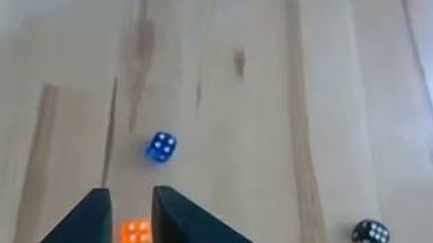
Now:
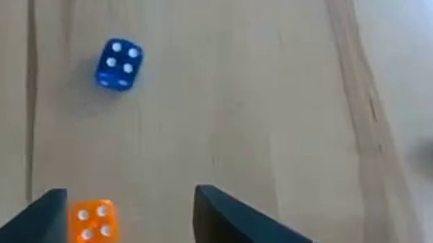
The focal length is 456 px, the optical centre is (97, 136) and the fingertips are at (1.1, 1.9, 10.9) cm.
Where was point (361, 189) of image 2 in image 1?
out of view
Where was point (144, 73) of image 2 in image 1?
[175, 154]
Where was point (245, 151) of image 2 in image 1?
[230, 210]
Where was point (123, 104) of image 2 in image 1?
[160, 170]
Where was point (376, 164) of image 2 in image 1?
[311, 232]
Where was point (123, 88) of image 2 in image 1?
[161, 161]
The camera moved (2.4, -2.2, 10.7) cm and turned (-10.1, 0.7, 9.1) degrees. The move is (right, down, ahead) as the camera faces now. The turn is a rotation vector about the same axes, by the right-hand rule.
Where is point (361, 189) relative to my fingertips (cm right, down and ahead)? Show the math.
Match in image 1: out of view, so can't triangulate
Depth ≈ 16.5 cm
Right of the camera = (x − centre x) × depth / focal length = (361 − 97) × 16.5 / 456 = 9.6 cm
Down from the camera = (y − centre y) × depth / focal length = (189 − 136) × 16.5 / 456 = 1.9 cm
Offset = (right, down, depth) − fingertips = (9.6, 1.9, 16.5) − (1.1, 1.9, 10.9) = (8.5, 0.0, 5.6) cm
Would the fingertips close on that exact spot? no
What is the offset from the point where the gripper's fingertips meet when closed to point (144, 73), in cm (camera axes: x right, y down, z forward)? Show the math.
Match in image 1: (175, 154)
Lens distortion: small
Corrected for the turn = (175, 154) rotated by (10.1, -0.7, -9.1) degrees = (166, 61)
Parallax in x = 166 − 144 = 22 px
Pixels from centre = 166 − 97 = 69 px
Depth = (focal length × move right − pixels from centre × move ahead) / parallax = (456 × 2.4 − 69 × 10.7) / 22 = (1094.4 − 738.3) / 22 = 356.1 / 22 = 16.2 cm
Right of the camera = (x − centre x) × depth / focal length = (144 − 97) × 16.2 / 456 = 1.7 cm
Down from the camera = (y − centre y) × depth / focal length = (73 − 136) × 16.2 / 456 = -2.2 cm
Offset = (right, down, depth) − fingertips = (1.7, -2.2, 16.2) − (1.1, 1.9, 10.9) = (0.6, -4.1, 5.3) cm
Would the fingertips close on that exact spot? no
